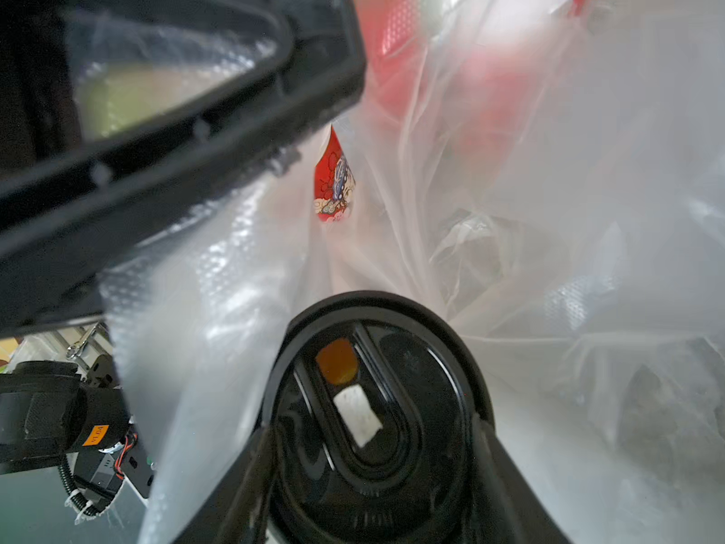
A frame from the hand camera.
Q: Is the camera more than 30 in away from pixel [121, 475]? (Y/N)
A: N.
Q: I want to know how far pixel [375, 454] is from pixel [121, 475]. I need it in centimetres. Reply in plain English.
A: Going straight from pixel [375, 454] to pixel [121, 475] covers 41.4 cm.
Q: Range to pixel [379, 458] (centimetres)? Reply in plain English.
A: From the lens, pixel [379, 458] is about 9.4 cm away.
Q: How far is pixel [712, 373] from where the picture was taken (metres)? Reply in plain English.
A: From the viewpoint of this photo, pixel [712, 373] is 0.230 m away.
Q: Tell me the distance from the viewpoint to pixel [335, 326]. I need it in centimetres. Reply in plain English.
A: Relative to the camera, pixel [335, 326] sits at a depth of 10.2 cm.
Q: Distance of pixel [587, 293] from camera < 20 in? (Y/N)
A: Y.
